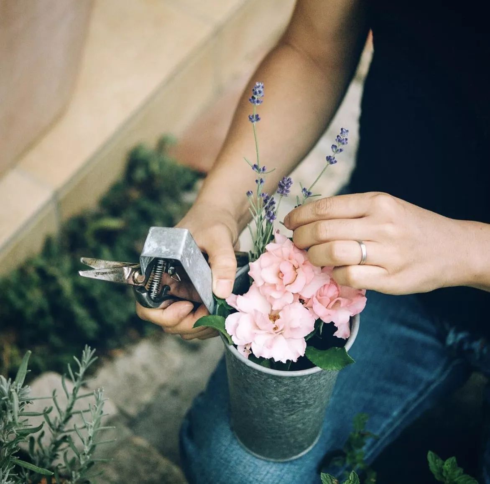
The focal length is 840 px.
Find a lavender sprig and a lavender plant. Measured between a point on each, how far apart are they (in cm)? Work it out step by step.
Lavender sprig: at (330, 161), depth ≈ 70.7 cm
Lavender plant: at (267, 201), depth ≈ 72.6 cm
Gap in the image plane ≈ 6.2 cm
Depth gap = 72.6 − 70.7 = 1.9 cm
Total distance = √(gap in the image plane² + depth gap²) = √(6.2² + 1.9²) = 6.5 cm
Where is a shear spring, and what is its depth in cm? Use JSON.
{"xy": [156, 278], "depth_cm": 68.6}
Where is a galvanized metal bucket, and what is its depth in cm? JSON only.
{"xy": [278, 404], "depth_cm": 72.8}
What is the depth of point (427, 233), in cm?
71.2
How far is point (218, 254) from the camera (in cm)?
74.5
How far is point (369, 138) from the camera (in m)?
0.955
